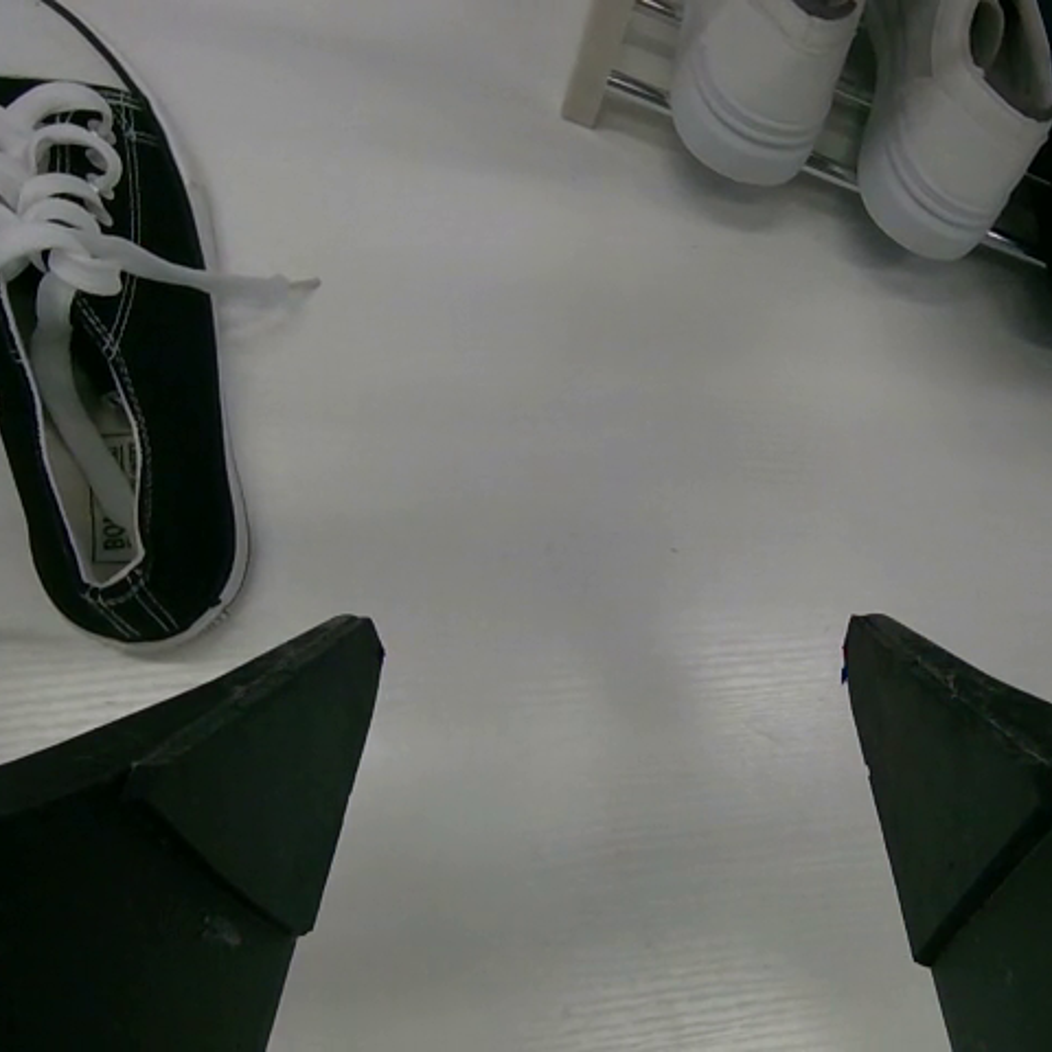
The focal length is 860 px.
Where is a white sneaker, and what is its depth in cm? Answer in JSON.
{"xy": [757, 60], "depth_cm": 35.2}
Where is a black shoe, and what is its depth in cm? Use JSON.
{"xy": [75, 246], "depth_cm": 23.7}
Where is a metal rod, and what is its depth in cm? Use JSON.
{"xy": [649, 97], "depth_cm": 40.3}
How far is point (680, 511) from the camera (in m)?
0.376
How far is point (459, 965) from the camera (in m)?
0.299
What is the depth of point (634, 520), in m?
0.368
